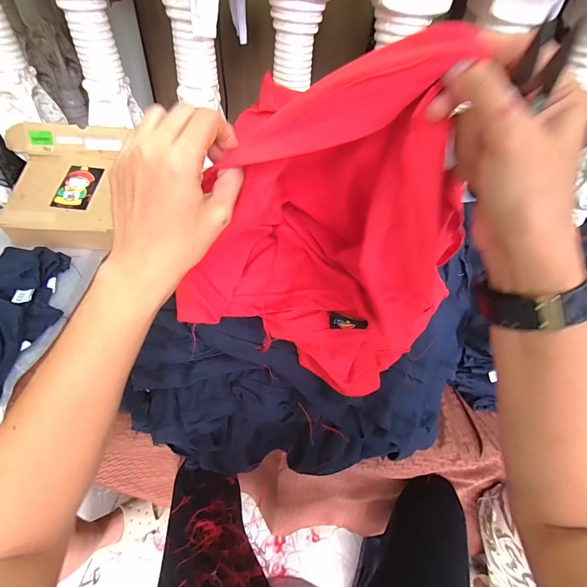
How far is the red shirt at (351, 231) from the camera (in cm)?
30.8
